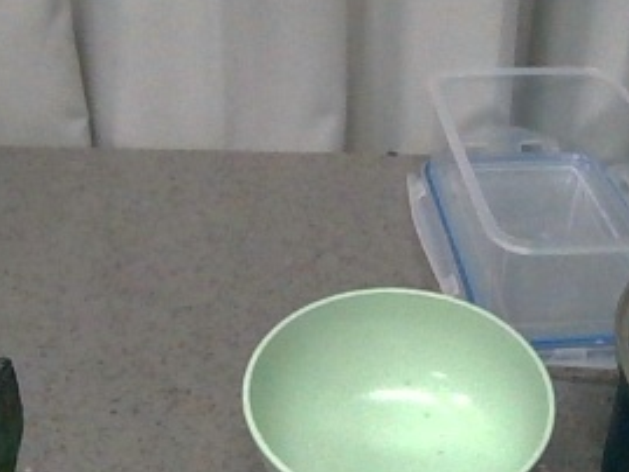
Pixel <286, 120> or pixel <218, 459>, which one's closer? Pixel <218, 459>
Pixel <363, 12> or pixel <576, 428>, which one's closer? Pixel <576, 428>
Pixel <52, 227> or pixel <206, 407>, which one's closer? Pixel <206, 407>
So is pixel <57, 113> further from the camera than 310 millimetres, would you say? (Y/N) Y
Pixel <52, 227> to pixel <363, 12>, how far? 262 millimetres
